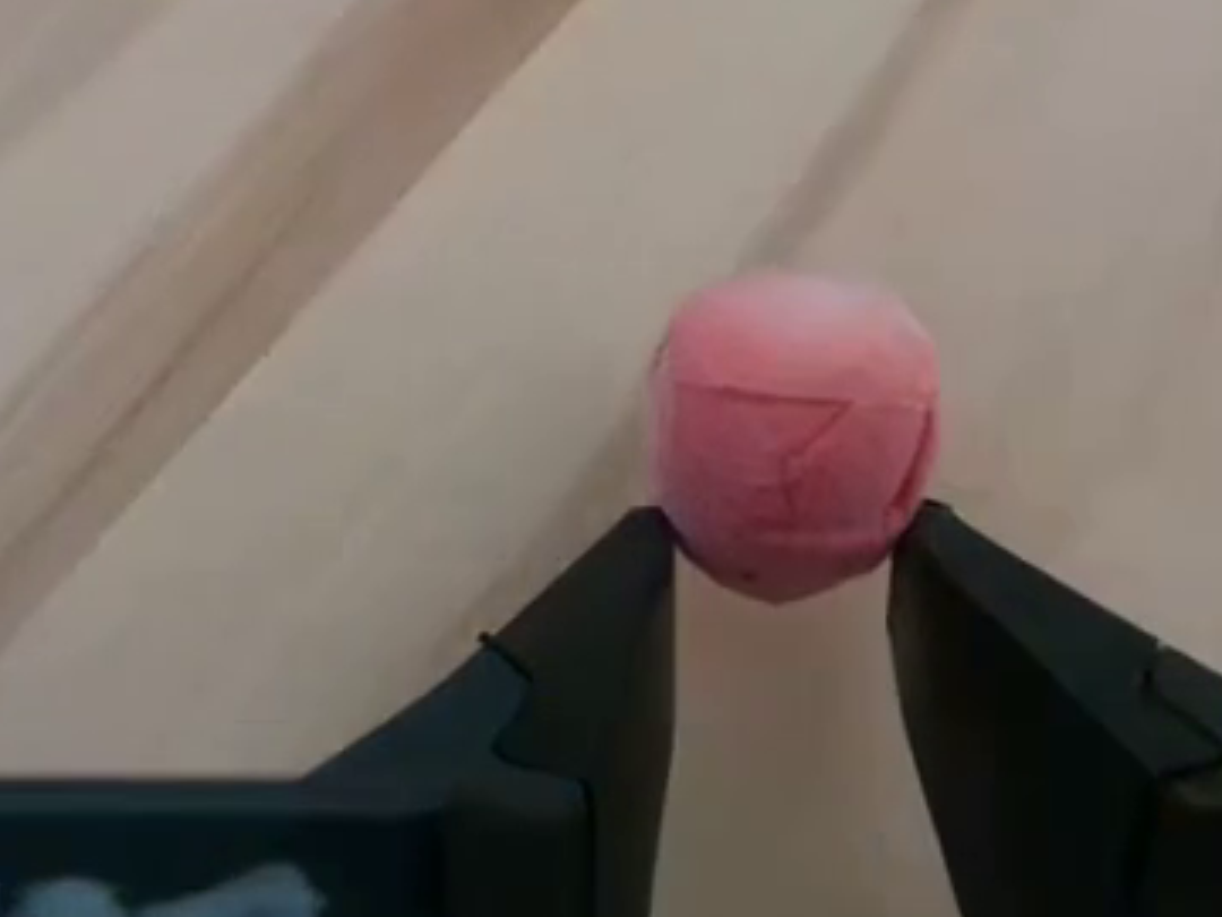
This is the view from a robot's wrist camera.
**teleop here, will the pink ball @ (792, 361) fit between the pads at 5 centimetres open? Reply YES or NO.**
YES.

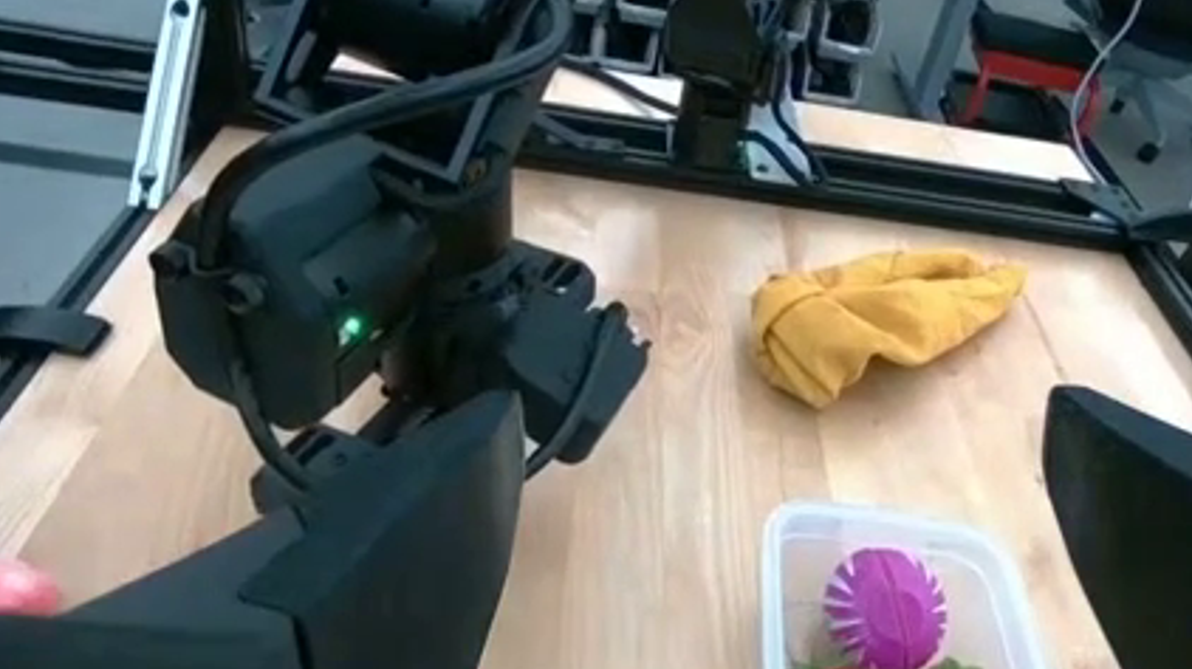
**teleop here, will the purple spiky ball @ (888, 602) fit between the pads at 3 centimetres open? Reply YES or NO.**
NO.

